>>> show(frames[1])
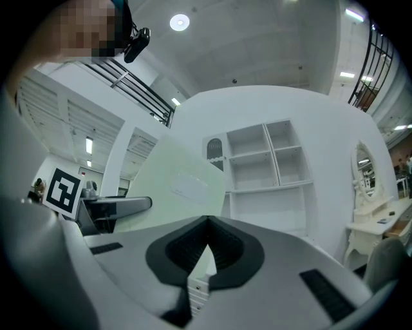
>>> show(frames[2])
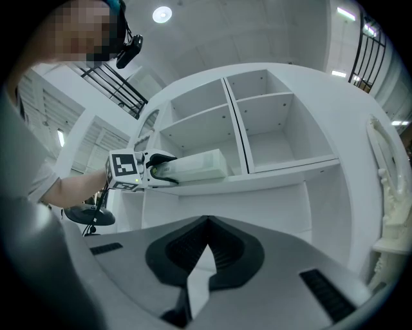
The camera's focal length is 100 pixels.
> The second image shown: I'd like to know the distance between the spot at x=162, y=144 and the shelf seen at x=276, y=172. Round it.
approx. 53 centimeters
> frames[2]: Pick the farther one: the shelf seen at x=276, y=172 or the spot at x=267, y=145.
the spot at x=267, y=145
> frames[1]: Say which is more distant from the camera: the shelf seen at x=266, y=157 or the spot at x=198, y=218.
the shelf seen at x=266, y=157
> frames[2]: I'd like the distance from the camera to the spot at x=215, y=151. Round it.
approx. 25 centimeters
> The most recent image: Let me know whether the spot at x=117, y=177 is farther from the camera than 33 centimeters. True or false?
false
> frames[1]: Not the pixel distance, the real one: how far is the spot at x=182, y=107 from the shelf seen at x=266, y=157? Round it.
approx. 239 centimeters
